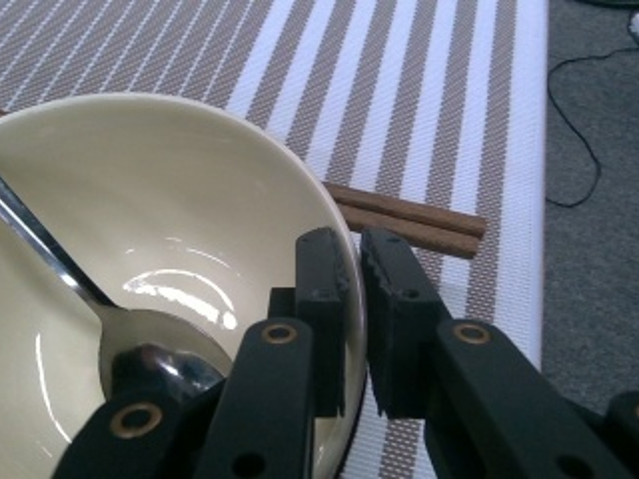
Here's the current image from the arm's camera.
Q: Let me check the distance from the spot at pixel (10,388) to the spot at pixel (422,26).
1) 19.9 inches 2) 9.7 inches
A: 2
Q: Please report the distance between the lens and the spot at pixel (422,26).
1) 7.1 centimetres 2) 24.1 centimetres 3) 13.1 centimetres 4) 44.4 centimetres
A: 2
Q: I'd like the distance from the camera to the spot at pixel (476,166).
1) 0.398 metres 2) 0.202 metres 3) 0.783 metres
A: 2
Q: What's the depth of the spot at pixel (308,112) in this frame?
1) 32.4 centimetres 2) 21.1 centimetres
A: 2
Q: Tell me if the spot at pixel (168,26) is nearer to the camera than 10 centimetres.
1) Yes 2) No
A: 2
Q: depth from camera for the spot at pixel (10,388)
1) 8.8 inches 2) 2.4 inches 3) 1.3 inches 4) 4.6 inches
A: 4
